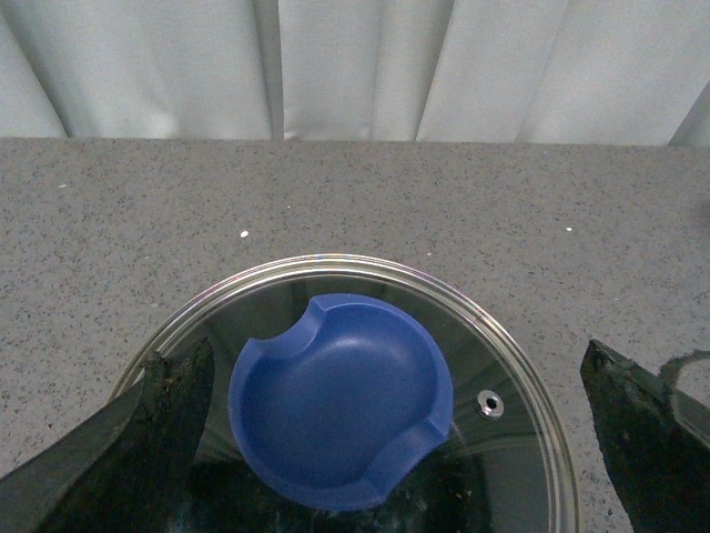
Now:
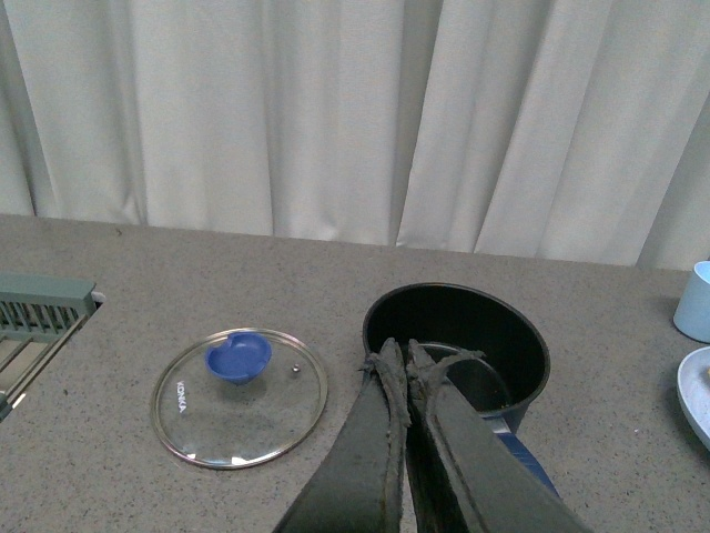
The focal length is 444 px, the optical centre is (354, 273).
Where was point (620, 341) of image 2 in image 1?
[659, 299]
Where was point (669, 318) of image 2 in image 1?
out of view
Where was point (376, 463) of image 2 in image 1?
on the gripper
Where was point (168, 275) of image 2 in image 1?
out of view
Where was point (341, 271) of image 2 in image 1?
[178, 200]
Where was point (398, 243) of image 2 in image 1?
[288, 134]
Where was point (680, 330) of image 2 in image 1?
out of view
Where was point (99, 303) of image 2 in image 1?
out of view
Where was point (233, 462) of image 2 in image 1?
out of view
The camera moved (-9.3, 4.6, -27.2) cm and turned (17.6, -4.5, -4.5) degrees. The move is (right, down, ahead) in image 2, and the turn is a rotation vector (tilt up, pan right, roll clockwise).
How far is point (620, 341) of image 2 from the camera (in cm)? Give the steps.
Same point in image 1: (659, 299)
Lens distortion: small
Corrected for the turn = (659, 299) rotated by (-17.6, 4.5, 4.5) degrees = (732, 479)
Shift in y = 479 − 341 = 138 px
Pixels from centre = 479 − 273 = 206 px
Depth = (focal length × move down − pixels from centre × move ahead) / shift = (444 × 4.6 − 206 × (-27.2)) / 138 = (2042.4 − (-5603.2)) / 138 = 7645.6 / 138 = 55.4 cm
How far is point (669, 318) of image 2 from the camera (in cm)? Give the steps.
Same point in image 1: out of view, so can't triangulate
Depth ≈ 59.8 cm
